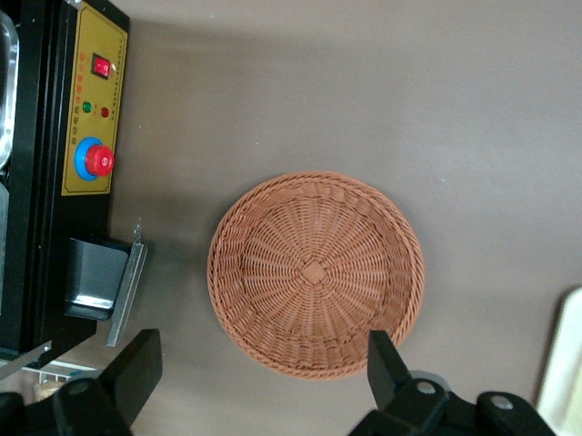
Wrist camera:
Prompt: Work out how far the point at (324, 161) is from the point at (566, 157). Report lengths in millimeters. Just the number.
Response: 322

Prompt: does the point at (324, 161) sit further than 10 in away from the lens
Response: Yes

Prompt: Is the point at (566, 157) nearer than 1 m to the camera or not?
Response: Yes

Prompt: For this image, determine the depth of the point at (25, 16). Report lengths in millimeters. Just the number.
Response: 376

